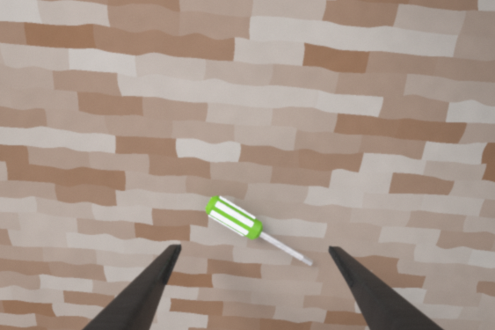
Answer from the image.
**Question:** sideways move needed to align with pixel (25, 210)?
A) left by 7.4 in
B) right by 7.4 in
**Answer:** A

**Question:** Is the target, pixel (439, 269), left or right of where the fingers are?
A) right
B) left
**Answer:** A

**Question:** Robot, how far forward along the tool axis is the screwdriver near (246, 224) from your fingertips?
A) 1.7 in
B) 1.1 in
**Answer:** B

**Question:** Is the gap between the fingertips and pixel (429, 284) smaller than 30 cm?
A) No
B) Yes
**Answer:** B

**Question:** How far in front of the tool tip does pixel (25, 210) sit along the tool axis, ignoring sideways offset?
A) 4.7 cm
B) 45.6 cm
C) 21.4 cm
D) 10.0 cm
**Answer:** A

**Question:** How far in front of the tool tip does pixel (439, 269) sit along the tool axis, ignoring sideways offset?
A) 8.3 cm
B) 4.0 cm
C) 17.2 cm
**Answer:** B

